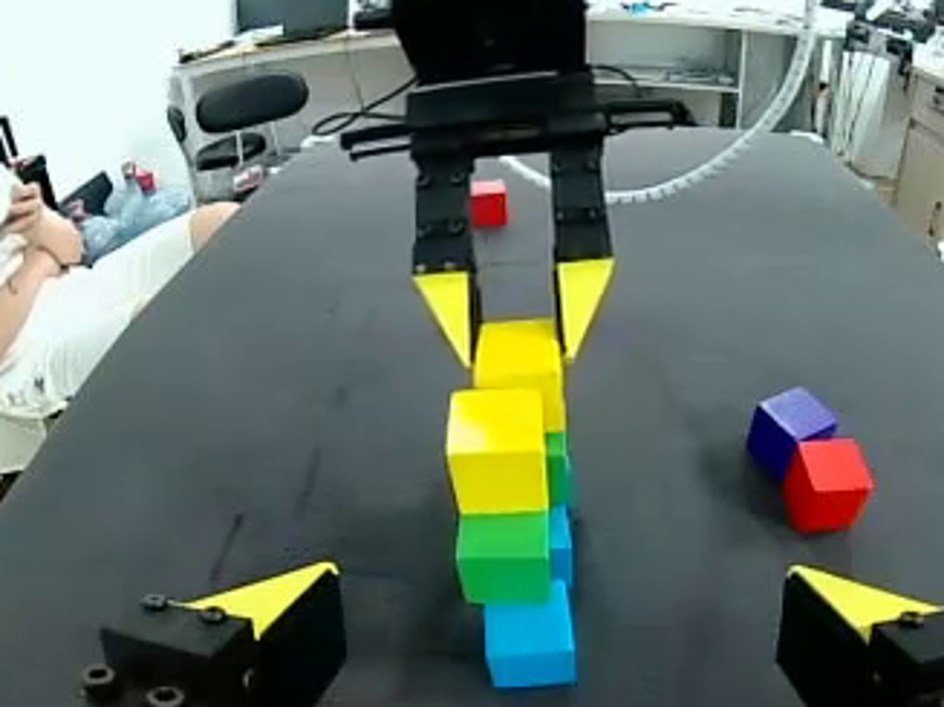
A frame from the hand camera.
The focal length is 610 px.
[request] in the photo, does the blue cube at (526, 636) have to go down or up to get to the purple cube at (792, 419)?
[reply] Up
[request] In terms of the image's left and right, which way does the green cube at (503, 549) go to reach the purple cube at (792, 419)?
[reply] Right
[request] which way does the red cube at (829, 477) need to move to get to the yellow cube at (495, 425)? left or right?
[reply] Left
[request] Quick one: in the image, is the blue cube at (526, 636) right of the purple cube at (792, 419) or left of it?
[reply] Left
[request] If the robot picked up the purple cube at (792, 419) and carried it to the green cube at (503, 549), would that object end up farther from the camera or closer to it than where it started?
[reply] Closer
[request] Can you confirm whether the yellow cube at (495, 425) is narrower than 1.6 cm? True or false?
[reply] False
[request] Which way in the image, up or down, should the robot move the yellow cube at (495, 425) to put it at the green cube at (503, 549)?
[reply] Down
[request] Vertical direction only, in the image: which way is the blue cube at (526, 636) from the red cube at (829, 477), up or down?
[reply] Down
